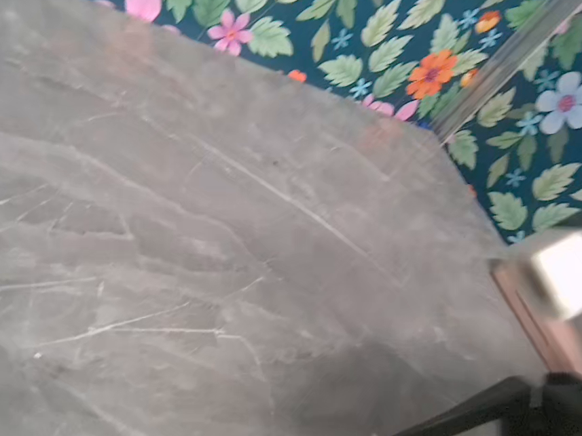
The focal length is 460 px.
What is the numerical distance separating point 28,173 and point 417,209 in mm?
492

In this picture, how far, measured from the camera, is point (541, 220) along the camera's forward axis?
0.792 m

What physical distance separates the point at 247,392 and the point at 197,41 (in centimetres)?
43.4

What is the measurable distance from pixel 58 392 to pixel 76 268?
0.083 metres

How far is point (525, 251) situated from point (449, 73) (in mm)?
715

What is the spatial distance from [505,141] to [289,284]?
0.612m

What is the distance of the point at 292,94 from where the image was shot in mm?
650

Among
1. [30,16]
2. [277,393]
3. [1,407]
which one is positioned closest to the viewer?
[1,407]

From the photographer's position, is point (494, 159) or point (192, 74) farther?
point (494, 159)

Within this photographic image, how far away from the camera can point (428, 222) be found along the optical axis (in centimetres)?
64.8

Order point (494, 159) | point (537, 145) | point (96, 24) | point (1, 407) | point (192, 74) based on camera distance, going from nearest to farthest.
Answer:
point (1, 407)
point (96, 24)
point (192, 74)
point (537, 145)
point (494, 159)

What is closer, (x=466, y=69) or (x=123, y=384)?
(x=123, y=384)

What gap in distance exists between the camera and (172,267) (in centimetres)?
34.0

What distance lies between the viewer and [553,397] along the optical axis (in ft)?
0.718

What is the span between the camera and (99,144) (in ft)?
1.238

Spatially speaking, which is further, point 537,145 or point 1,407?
point 537,145

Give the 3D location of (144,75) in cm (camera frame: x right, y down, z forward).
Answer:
(-15.4, -13.6, 47.8)

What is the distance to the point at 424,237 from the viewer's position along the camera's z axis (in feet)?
2.006

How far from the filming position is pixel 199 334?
1.039ft

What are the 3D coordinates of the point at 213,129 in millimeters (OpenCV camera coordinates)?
(-85, -86, 489)

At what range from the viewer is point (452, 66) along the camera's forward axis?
2.766ft

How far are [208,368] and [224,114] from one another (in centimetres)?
29.6

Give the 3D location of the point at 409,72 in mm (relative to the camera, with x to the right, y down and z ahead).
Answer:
(192, -222, 815)
